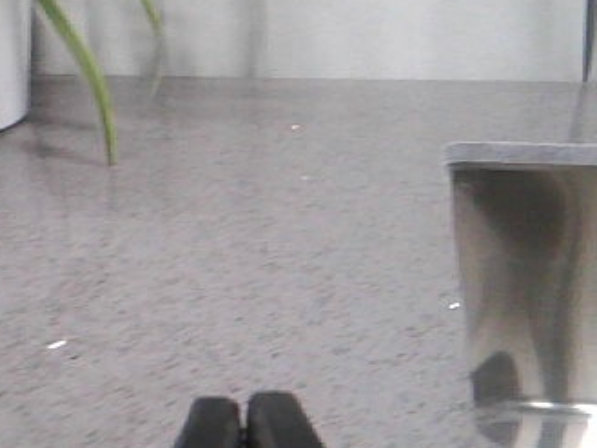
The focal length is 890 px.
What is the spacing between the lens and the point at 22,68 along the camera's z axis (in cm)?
64.7

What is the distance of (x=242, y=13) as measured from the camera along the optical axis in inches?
30.48

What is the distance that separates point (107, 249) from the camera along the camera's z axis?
17.55 inches

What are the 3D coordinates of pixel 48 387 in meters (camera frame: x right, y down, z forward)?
(-0.092, 0.060, 0.325)

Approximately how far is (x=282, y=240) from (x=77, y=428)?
0.593 ft

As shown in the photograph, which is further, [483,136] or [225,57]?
[225,57]

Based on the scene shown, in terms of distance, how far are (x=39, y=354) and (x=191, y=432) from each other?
26.2 cm

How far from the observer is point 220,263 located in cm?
43.0

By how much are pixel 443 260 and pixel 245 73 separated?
406mm

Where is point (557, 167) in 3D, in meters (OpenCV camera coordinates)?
(0.173, -0.038, 0.617)

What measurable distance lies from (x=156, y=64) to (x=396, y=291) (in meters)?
0.463

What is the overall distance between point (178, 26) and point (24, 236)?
0.373 meters

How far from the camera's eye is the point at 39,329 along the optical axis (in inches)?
14.47

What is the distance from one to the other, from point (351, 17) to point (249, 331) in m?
0.460

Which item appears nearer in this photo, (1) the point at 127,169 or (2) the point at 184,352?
(2) the point at 184,352

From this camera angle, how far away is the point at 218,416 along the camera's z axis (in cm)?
10.8

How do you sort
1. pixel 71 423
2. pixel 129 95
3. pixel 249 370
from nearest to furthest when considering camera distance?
pixel 71 423
pixel 249 370
pixel 129 95

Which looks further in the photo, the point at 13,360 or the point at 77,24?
the point at 77,24

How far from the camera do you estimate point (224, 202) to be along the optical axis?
0.509 metres

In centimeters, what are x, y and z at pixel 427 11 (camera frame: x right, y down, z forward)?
(10.6, -17.7, 75.9)

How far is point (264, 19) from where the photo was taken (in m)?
0.775

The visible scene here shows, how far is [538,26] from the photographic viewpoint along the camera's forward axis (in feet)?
2.478

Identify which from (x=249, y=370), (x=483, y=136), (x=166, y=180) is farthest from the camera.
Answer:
(x=483, y=136)
